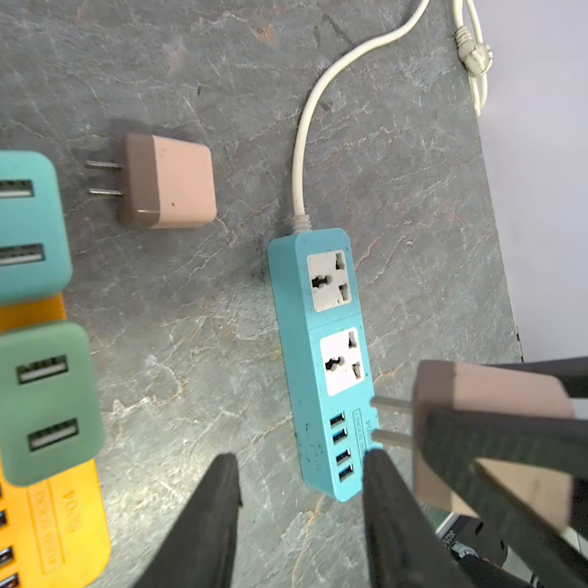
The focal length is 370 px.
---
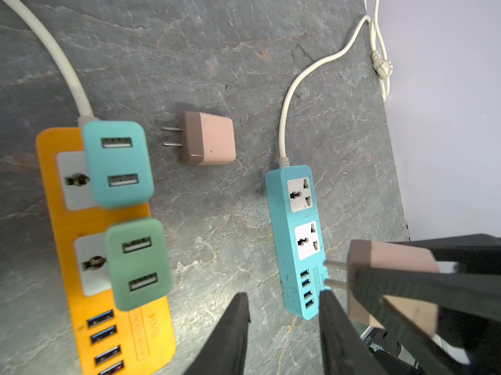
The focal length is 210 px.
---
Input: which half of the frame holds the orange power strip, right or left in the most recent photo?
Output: Left
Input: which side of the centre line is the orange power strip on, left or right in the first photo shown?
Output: Left
